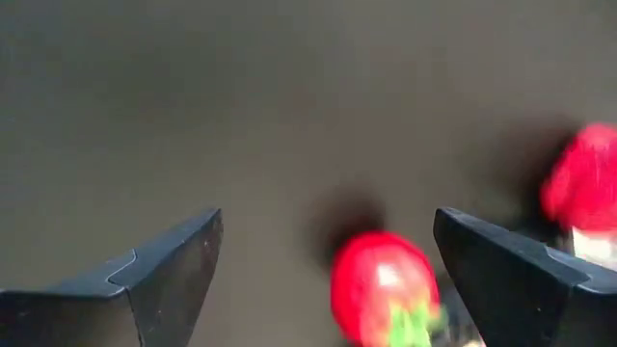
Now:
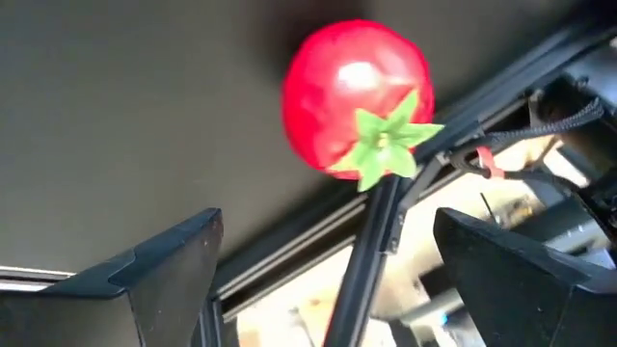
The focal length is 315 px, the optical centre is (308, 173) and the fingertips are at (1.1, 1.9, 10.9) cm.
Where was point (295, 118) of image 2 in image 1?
[341, 298]
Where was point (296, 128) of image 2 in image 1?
[342, 306]
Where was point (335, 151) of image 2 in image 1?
[371, 326]
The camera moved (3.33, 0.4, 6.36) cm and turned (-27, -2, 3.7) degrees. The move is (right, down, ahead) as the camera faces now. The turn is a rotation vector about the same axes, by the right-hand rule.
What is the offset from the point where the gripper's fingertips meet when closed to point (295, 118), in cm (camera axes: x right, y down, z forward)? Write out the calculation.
Same point in image 1: (341, 298)
Lens distortion: small
Without the rotation = (341, 298) rotated by (27, 2, -3.7) degrees = (353, 141)
Shift in x = 353 - 295 = 58 px
Pixels from centre = 353 - 308 = 45 px
Depth = (focal length · move right - pixels from centre · move ahead) / shift = (315 · 3.33 - 45 · 6.36) / 58 = (1048.95 - 286.2) / 58 = 762.75 / 58 = 13.2 cm
Right of the camera = (x - centre x) · depth / focal length = (295 - 308) · 13.2 / 315 = -0.5 cm
Down from the camera = (y - centre y) · depth / focal length = (118 - 173) · 13.2 / 315 = -2.3 cm
From the fingertips = (right, down, depth) - fingertips = (-0.5, -2.3, 13.2) - (1.1, 1.9, 10.9) = (-1.6, -4.2, 2.3) cm
Would closing now pinch that exact spot? no
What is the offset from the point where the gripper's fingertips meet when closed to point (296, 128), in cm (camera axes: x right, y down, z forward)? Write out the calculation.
Same point in image 1: (342, 306)
Lens distortion: small
Without the rotation = (342, 306) rotated by (27, 2, -3.7) degrees = (354, 148)
Shift in x = 354 - 296 = 58 px
Pixels from centre = 354 - 308 = 46 px
Depth = (focal length · move right - pixels from centre · move ahead) / shift = (315 · 3.33 - 46 · 6.36) / 58 = (1048.95 - 292.56) / 58 = 756.39 / 58 = 13.0 cm
Right of the camera = (x - centre x) · depth / focal length = (296 - 308) · 13.0 / 315 = -0.5 cm
Down from the camera = (y - centre y) · depth / focal length = (128 - 173) · 13.0 / 315 = -1.9 cm
From the fingertips = (right, down, depth) - fingertips = (-0.5, -1.9, 13.0) - (1.1, 1.9, 10.9) = (-1.6, -3.8, 2.1) cm
Would closing now pinch that exact spot? no
